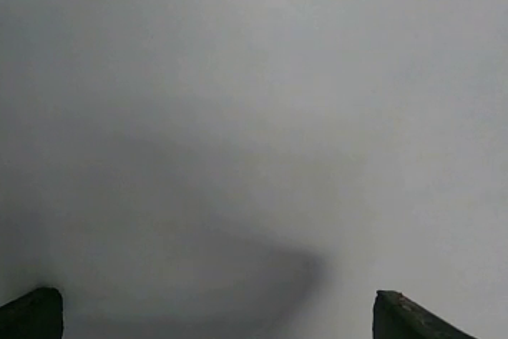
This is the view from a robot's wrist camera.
1. Do you need to move left to be aligned with the white cloth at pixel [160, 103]? True or false?
true
2. In this picture, how far from the camera is the white cloth?
13.6 centimetres
